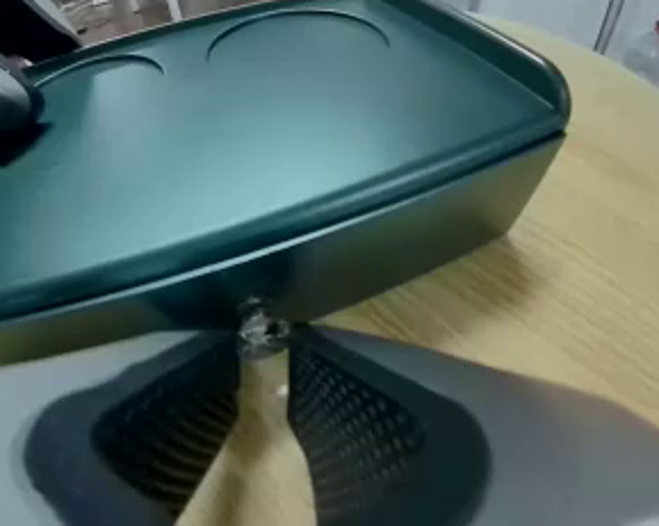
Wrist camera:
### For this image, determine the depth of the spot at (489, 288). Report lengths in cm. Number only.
14.7

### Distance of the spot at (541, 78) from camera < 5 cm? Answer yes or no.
no

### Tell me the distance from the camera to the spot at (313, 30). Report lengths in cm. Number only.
12.9

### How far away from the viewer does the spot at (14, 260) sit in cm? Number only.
7.2

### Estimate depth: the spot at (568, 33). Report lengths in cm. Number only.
114.2

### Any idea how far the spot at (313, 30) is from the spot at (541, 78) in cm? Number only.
9.7

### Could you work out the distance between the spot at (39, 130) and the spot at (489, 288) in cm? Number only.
19.4

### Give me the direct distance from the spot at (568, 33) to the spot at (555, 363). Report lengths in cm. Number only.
170.8

